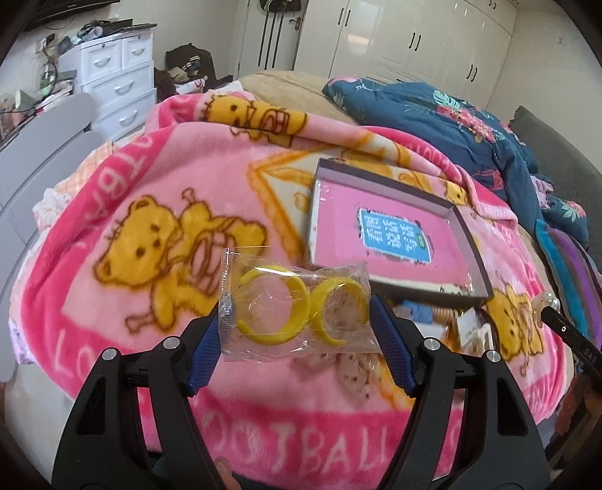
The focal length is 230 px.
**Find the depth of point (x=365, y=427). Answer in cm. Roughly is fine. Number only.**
16

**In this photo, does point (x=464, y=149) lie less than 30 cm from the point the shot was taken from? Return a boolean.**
false

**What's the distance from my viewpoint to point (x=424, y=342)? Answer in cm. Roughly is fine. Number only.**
7

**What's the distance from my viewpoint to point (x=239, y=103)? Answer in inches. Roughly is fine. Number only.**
15

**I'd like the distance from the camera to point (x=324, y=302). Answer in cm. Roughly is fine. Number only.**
10

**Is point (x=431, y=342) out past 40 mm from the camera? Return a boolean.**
true

